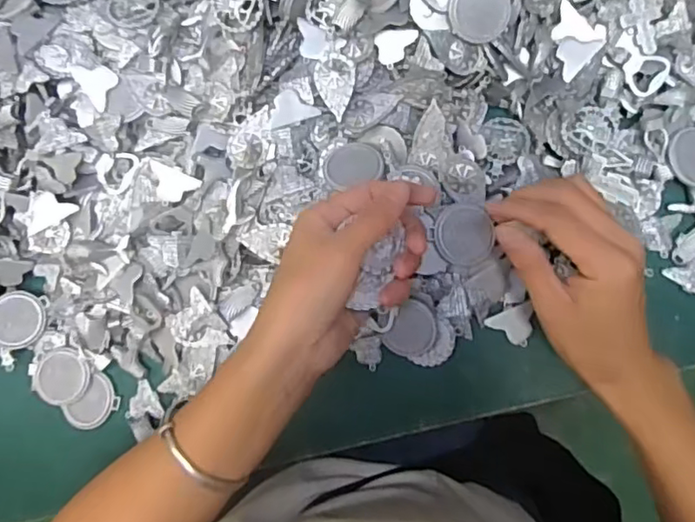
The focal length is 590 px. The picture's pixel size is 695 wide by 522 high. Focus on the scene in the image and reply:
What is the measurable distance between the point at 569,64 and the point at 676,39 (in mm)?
72

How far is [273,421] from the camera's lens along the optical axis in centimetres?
32.8

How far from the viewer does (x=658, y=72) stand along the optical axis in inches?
14.96

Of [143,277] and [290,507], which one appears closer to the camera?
[143,277]

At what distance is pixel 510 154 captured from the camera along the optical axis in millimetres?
387

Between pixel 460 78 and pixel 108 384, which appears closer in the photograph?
pixel 460 78

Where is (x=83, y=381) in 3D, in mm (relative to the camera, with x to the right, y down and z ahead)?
(-193, 85, 444)

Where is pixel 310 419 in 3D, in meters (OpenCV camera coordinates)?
(-0.025, 0.104, 0.416)

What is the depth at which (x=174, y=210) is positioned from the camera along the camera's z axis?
397 millimetres

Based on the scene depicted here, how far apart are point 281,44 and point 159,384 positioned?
0.257m

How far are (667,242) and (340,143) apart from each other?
0.226 meters

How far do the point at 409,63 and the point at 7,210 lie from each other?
298mm

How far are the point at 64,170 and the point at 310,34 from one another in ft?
0.633

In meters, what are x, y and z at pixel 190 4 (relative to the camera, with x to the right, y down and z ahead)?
(-0.107, -0.174, 0.373)

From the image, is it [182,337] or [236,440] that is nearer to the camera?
[236,440]

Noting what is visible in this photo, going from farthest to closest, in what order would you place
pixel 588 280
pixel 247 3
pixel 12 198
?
pixel 12 198, pixel 247 3, pixel 588 280

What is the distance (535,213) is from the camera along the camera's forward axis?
322 millimetres

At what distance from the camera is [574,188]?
0.328 meters

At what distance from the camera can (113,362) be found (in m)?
0.444

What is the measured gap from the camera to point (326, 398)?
418 mm

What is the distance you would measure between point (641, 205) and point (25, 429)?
466mm

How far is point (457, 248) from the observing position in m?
0.389

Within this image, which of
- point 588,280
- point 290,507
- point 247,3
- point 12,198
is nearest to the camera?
point 588,280
